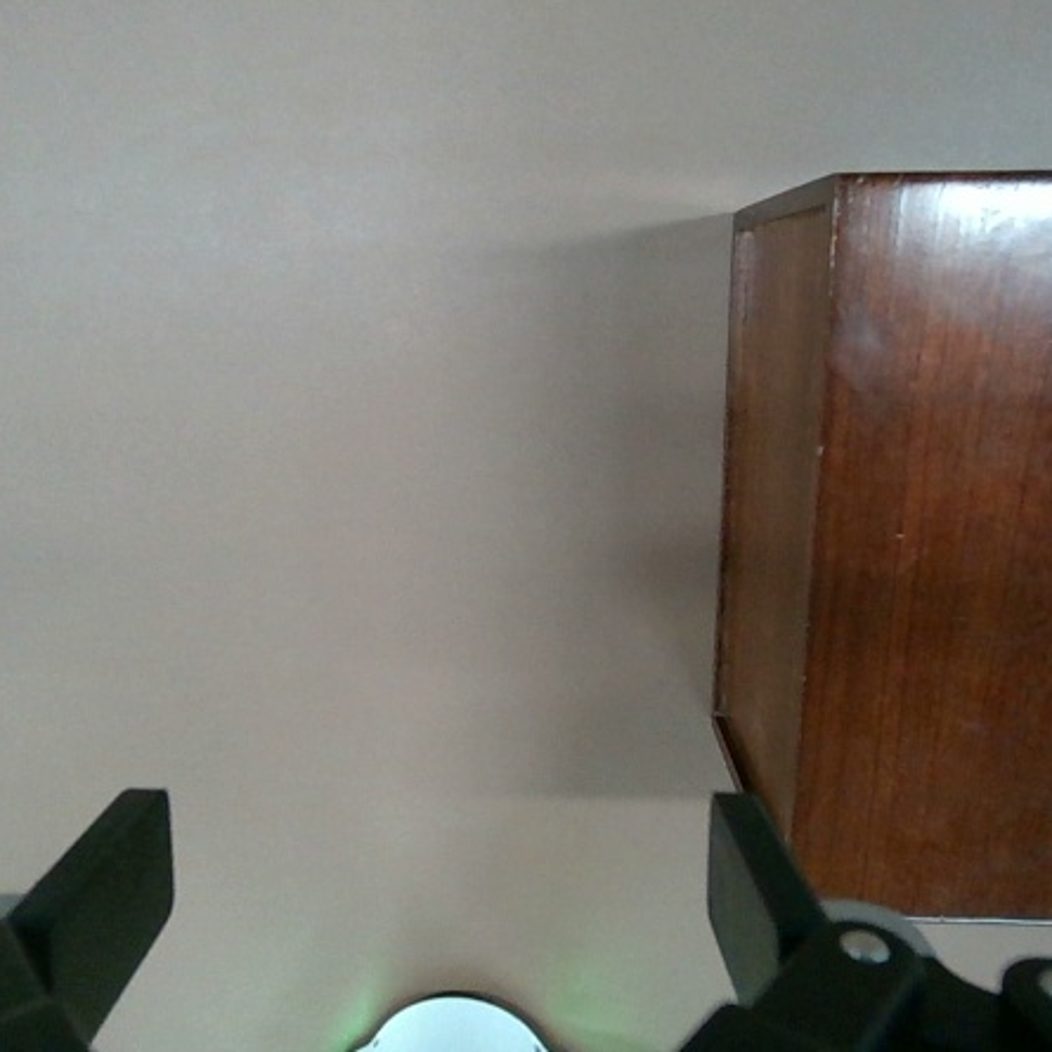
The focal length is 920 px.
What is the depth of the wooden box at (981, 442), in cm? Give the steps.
Actual size ~ 34.0 cm
Endpoints: (981, 176), (981, 916)
Size in the image = 916 - 176 = 740 px
Depth = focal length * actual size / size in the image = 920 * 34.0 / 740 = 42.3 cm
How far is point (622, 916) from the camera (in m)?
0.691
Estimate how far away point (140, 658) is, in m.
0.667
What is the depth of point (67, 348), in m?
0.620
